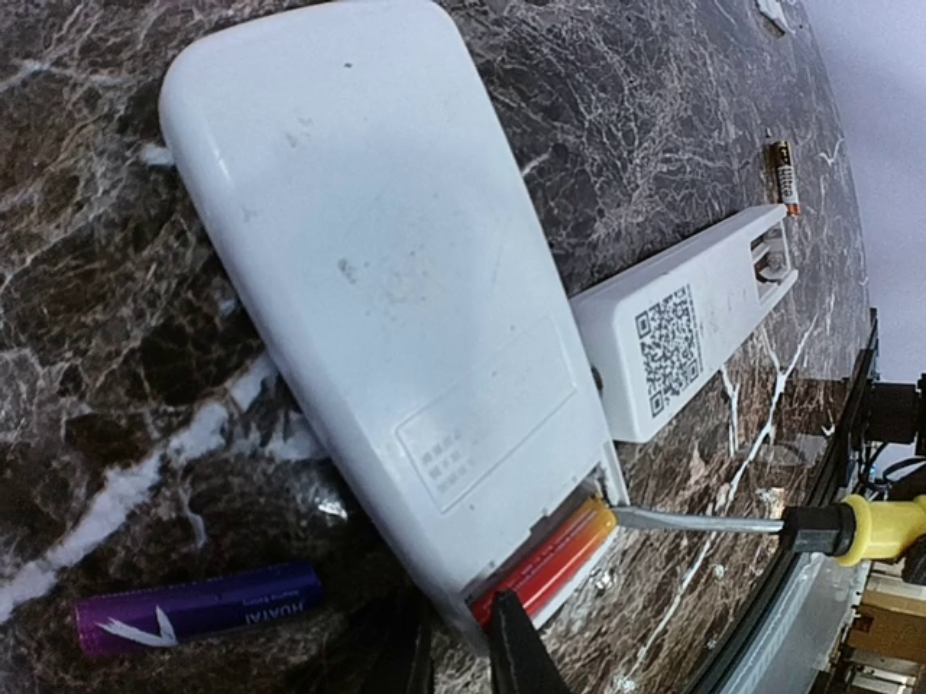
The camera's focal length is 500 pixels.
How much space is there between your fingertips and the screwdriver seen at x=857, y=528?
I estimate 9.9 centimetres.
